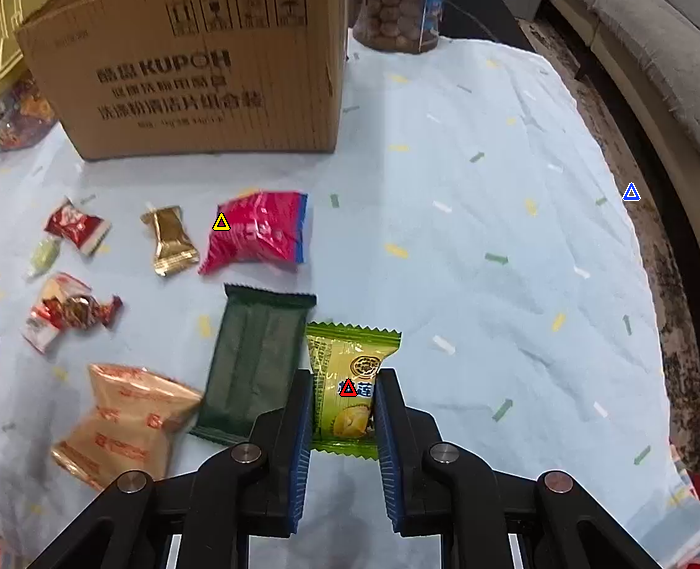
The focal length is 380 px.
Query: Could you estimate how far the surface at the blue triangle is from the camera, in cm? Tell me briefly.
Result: About 80.6 centimetres.
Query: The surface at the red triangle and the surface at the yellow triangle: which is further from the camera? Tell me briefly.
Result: The surface at the yellow triangle.
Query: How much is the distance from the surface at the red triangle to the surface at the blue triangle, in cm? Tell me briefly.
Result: Roughly 106.8 centimetres in a straight line.
